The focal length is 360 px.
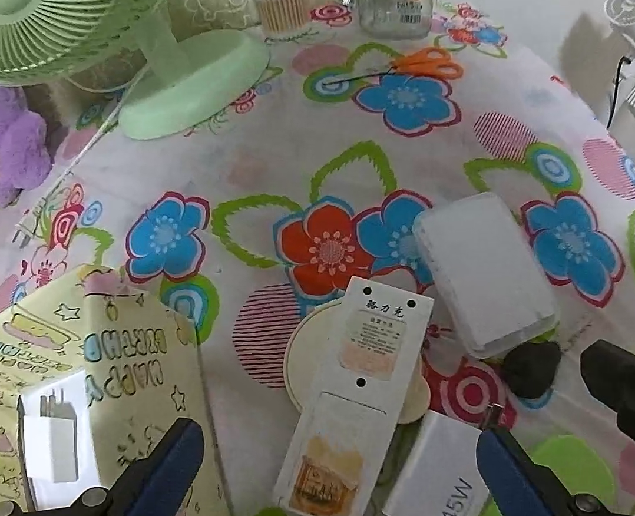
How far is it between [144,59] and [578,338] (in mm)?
531

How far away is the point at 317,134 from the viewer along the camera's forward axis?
27.3cm

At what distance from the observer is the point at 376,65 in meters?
0.31

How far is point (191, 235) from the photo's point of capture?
250 millimetres

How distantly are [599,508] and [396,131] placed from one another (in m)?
0.26

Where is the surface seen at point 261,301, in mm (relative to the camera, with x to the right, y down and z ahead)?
(-34, 26, 219)

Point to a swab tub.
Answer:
[281,0]

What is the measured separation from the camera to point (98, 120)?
36.7 centimetres

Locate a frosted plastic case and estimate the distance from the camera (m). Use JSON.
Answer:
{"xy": [488, 271], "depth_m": 0.172}

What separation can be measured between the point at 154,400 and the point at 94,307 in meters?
0.05

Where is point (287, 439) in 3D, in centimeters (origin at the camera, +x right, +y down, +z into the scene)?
(-1.8, 9.8, 18.0)

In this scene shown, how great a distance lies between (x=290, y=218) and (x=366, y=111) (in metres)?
0.12

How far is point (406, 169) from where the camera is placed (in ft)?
0.80

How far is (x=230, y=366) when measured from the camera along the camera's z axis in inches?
8.04

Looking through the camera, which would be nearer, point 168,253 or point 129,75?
point 168,253

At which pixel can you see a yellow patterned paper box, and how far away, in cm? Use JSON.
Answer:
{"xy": [140, 359], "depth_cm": 14.3}

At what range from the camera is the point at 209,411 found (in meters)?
0.19

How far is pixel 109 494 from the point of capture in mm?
66

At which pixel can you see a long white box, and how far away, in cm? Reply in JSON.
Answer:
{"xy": [358, 383], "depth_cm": 15.9}

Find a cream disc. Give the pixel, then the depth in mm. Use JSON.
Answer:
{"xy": [305, 350], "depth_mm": 191}

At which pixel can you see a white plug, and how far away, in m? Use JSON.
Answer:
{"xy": [55, 442], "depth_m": 0.171}

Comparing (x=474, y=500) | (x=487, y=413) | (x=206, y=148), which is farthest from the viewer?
(x=206, y=148)

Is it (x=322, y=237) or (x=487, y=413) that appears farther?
(x=322, y=237)
